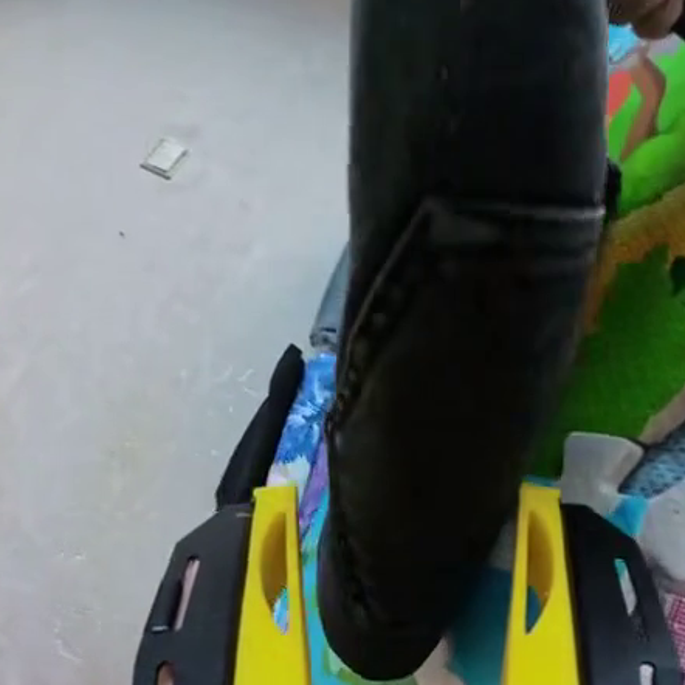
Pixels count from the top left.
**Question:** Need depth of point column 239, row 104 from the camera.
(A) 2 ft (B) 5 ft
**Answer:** (B)

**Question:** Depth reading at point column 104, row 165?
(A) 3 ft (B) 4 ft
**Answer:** (B)

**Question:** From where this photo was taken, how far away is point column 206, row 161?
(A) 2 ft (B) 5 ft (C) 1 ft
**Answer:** (B)

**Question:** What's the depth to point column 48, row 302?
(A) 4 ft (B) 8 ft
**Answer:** (A)

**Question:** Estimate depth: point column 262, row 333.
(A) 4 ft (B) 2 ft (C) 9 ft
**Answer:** (A)

